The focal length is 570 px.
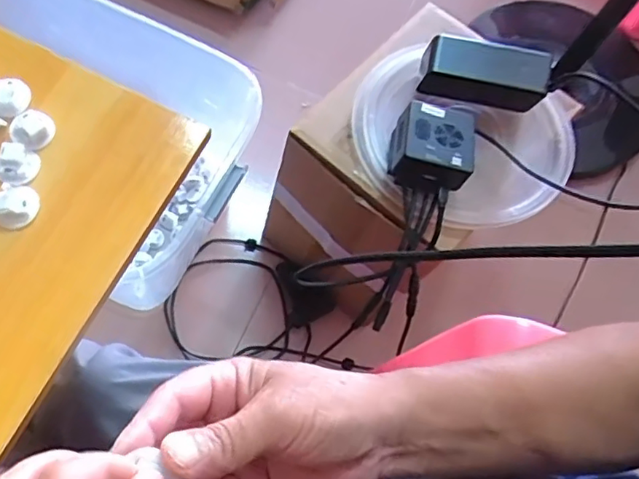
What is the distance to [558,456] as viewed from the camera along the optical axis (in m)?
0.343

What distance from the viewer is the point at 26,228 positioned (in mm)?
387

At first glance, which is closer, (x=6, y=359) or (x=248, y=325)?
(x=6, y=359)

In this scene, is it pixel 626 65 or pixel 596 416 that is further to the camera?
pixel 626 65

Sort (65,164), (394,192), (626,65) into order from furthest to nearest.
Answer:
1. (626,65)
2. (394,192)
3. (65,164)

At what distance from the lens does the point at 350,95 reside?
703 millimetres

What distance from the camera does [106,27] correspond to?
76.7 centimetres

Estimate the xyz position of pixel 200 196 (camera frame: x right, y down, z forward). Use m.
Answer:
(-0.198, -0.069, 0.917)

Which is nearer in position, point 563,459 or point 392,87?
point 563,459

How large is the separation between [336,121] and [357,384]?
443 mm

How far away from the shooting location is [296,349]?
0.876m

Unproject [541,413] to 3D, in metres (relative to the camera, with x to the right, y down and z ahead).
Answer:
(0.117, 0.096, 0.337)

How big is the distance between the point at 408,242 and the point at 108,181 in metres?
0.337

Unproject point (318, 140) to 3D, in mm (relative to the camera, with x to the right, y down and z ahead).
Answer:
(-5, -113, 669)

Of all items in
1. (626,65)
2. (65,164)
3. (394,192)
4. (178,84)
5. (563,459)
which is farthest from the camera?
(626,65)

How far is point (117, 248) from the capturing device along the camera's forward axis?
40.0cm

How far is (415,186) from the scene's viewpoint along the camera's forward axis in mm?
653

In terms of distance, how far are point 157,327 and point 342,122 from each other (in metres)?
0.422

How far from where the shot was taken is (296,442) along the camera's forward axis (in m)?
0.267

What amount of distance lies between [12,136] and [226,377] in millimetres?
261

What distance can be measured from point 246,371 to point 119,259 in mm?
158

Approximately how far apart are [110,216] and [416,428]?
25.4 cm

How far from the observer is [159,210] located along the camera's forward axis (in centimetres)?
41.0
